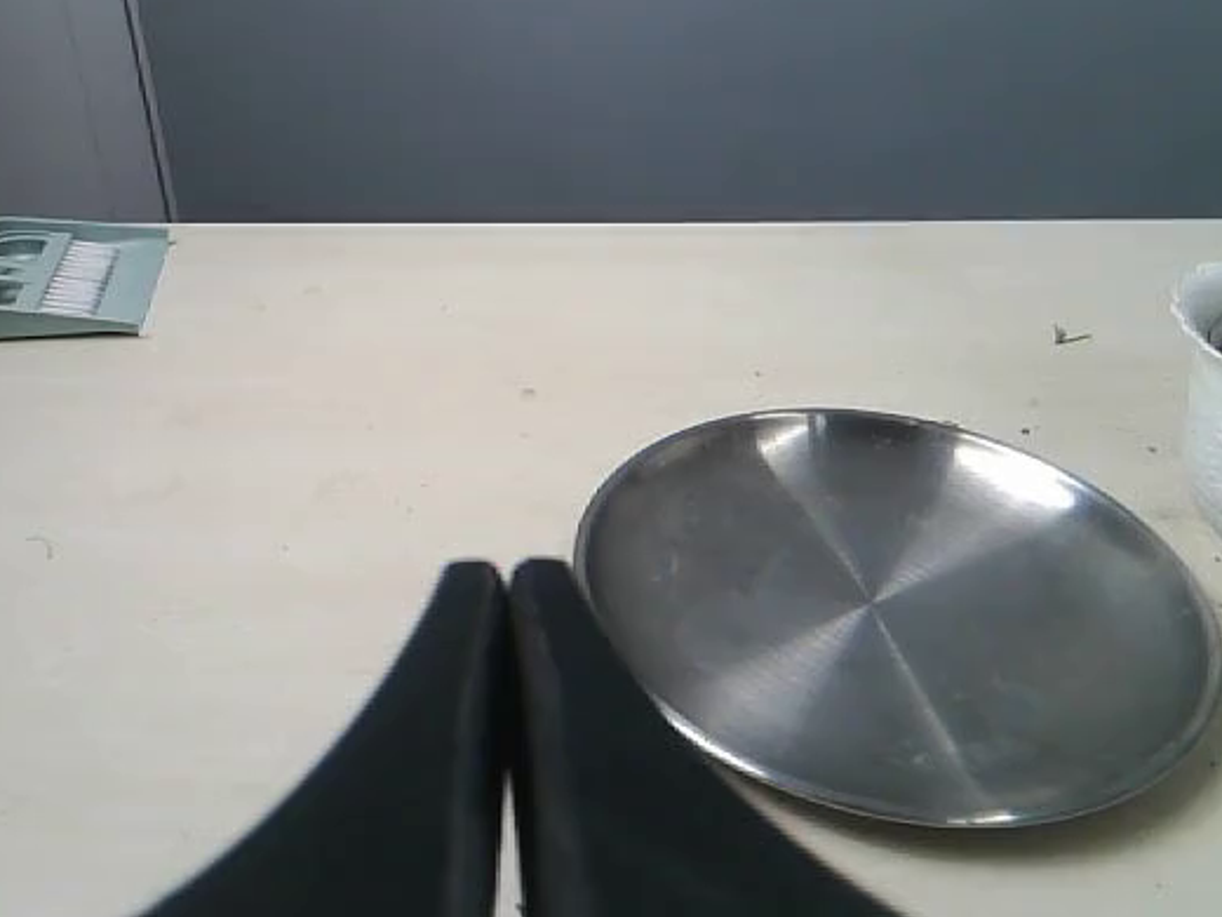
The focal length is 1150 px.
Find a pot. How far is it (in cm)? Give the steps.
Pixel: (1220, 417)
Endpoints: (1210, 264), (1210, 523)
Span in the image = 523 - 264 = 259 px
Actual span ≈ 9.4 cm
Distance = focal length * actual span / span in the image = 1150 * 9.4 / 259 = 41.7 cm
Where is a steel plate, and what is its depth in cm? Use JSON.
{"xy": [898, 617], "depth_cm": 39.6}
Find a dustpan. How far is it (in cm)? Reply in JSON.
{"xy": [24, 276], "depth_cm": 62.3}
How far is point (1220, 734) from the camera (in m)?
0.348
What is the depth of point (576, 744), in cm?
8.1
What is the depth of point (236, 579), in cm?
42.4
